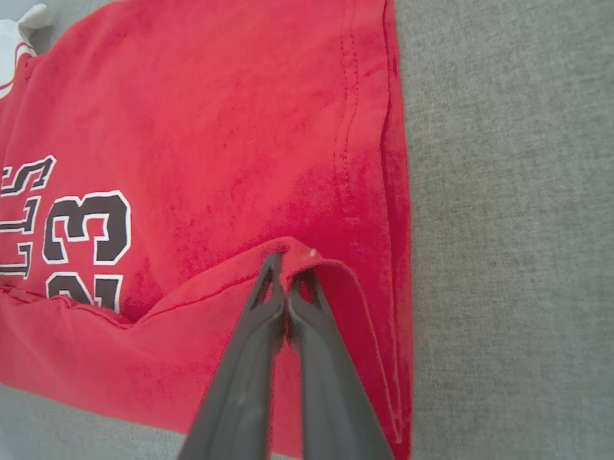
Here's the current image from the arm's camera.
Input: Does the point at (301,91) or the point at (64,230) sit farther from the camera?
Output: point at (64,230)
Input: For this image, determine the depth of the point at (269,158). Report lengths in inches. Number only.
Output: 5.3
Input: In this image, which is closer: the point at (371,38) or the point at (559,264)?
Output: point at (559,264)
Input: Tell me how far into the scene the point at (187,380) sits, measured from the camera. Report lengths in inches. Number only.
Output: 5.4
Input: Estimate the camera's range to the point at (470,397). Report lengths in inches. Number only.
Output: 4.3
